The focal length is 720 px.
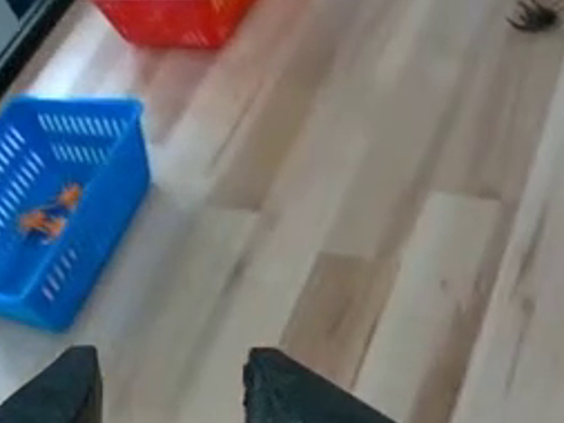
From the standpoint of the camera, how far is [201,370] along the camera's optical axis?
37.4 cm

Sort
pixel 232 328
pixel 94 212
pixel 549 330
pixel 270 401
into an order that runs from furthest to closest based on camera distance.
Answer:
pixel 94 212, pixel 232 328, pixel 549 330, pixel 270 401

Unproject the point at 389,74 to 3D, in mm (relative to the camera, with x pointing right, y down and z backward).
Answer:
(63, -85, -485)

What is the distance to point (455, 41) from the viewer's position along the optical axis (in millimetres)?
490

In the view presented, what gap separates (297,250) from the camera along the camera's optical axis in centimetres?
41.1

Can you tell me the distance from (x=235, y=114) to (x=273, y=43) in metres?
0.071

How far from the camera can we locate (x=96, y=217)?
41.7cm

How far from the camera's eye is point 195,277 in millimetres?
415

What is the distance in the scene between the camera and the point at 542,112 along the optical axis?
1.430 feet

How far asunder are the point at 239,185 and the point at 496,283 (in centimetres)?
15.8

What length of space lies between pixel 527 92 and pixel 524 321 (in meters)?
0.151

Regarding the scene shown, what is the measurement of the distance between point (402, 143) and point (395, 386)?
0.507 feet

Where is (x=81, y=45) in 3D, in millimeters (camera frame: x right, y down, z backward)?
(-171, -143, -606)

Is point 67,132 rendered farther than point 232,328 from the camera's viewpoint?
Yes

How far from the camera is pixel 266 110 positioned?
19.41 inches

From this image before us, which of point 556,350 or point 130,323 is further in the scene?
point 130,323

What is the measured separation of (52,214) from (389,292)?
22.7 centimetres

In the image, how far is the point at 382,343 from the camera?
36.3 cm

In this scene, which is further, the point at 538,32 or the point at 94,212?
the point at 538,32

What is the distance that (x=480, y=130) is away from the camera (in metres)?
0.438

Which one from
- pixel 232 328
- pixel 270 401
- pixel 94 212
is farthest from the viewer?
pixel 94 212

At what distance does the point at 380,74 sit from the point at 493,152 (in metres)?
0.098

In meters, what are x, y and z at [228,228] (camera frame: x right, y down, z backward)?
(-0.033, 0.010, -0.434)
